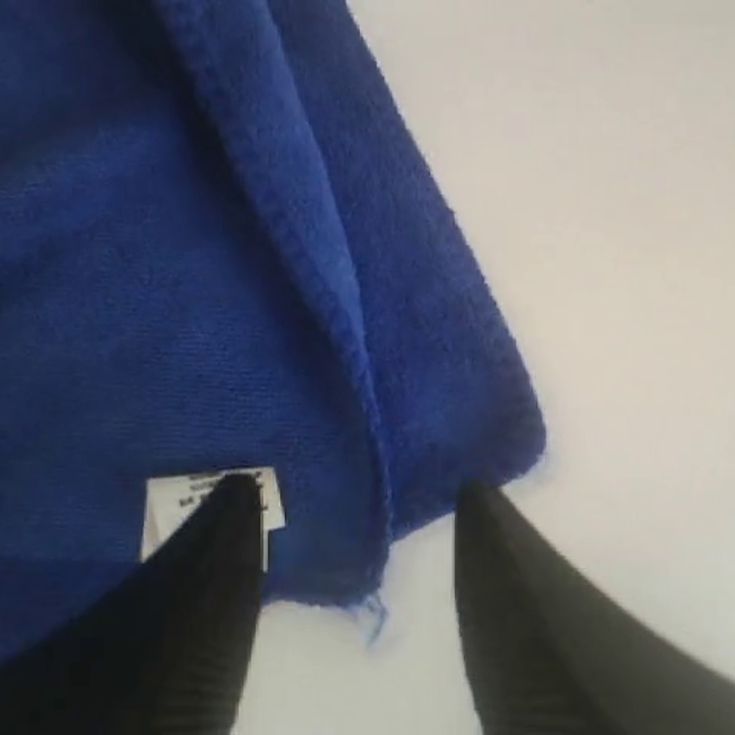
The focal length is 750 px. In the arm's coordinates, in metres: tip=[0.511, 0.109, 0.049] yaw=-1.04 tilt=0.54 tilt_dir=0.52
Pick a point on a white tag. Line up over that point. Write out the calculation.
White tag: at (169, 513)
Going straight down, the gripper lands at: (350, 521)
Offset right in the picture ≈ -0.038 m
Offset up in the picture ≈ 0.001 m
Picture right, in the arm's axes = (cos(yaw), sin(yaw)) = (cos(-1.04), sin(-1.04)) = (0.506, -0.862)
Picture up, in the arm's axes = (-sin(yaw), cos(yaw)) = (0.862, 0.506)
Move = offset right × picture right + offset up × picture up = -0.038 × (0.506, -0.862) + 0.001 × (0.862, 0.506) = (-0.018, 0.033) m
Goal = tip + move = (0.511, 0.109) + (-0.018, 0.033) = (0.493, 0.142) m
Distance to move = √((-0.018)² + 0.033²) = 0.038 m
Lined up before moving (within 0.02 m)? 0.038 ≥ 0.02, so no
